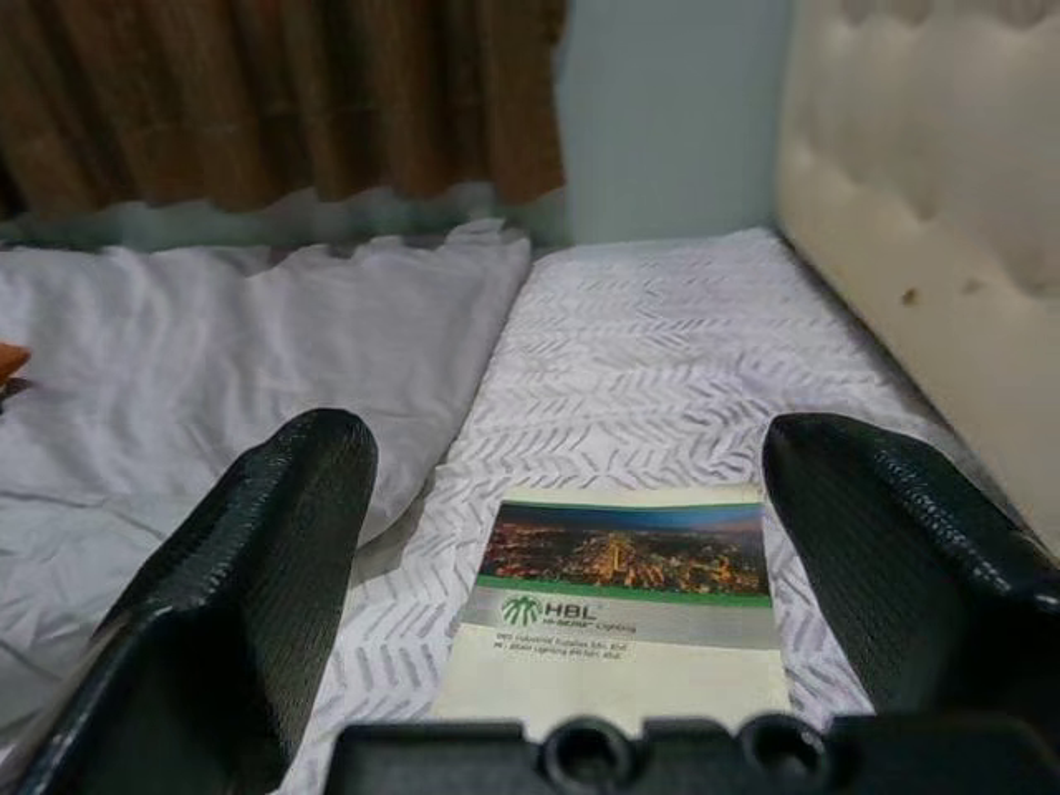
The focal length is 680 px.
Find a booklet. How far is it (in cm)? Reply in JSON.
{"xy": [620, 608], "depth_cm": 44.8}
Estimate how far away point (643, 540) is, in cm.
49.6
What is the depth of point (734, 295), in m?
0.862
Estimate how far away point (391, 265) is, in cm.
102.1
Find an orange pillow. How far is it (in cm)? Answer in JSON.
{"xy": [12, 356], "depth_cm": 75.7}
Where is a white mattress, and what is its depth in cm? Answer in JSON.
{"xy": [646, 363], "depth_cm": 73.4}
